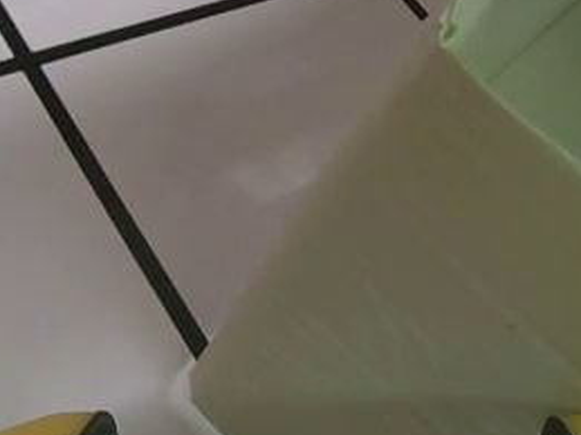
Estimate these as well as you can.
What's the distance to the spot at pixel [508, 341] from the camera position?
9.2 cm from the camera.
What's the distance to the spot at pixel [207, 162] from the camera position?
18.6 cm from the camera.
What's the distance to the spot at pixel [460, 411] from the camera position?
10.4 cm from the camera.
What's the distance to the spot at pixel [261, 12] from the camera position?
21.4 cm from the camera.
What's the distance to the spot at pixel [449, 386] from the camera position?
10.2 cm from the camera.
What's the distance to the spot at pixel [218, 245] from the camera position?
17.6 cm from the camera.
